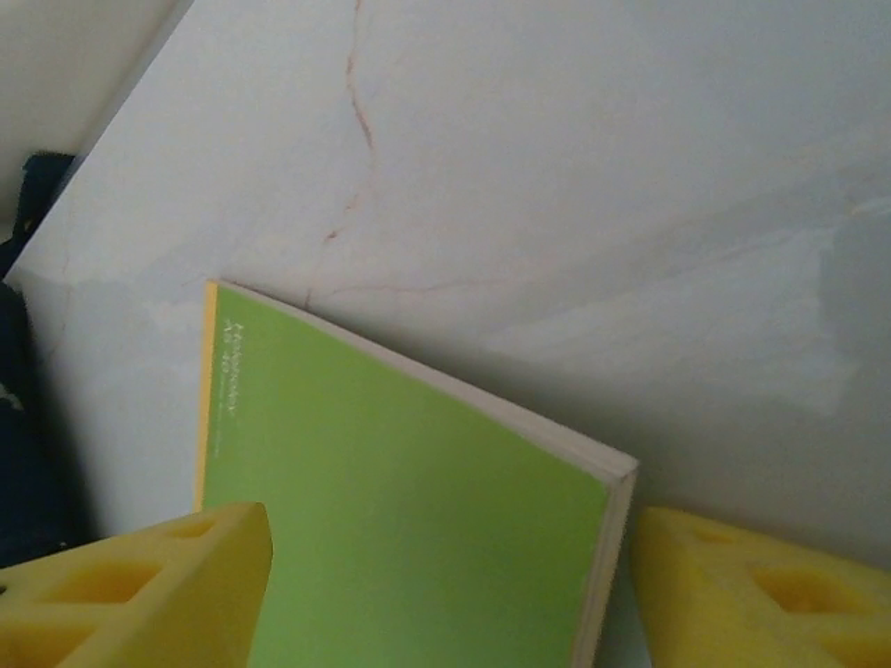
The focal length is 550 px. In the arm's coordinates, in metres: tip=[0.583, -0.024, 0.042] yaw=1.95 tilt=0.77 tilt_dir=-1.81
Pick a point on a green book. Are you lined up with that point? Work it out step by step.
Green book: at (447, 522)
Where the gripper would land, going straight down: (466, 521)
Offset right in the image ≈ -0.005 m
Offset up in the image ≈ -0.002 m
Image right, in the arm's axes = (cos(yaw), sin(yaw)) = (cos(1.95), sin(1.95)) = (-0.370, 0.929)
Image up, in the arm's axes = (-sin(yaw), cos(yaw)) = (-0.929, -0.370)
Move = offset right * image right + offset up * image up = -0.005 * (-0.370, 0.929) + (-0.002) * (-0.929, -0.370) = (0.004, -0.004) m
New position = tip + move = (0.583, -0.024) + (0.004, -0.004) = (0.587, -0.028) m
Distance to move = sqrt(0.004^2 + (-0.004)^2) = 0.006 m
Lined up (within 0.02 m)? 0.006 < 0.02, so yes
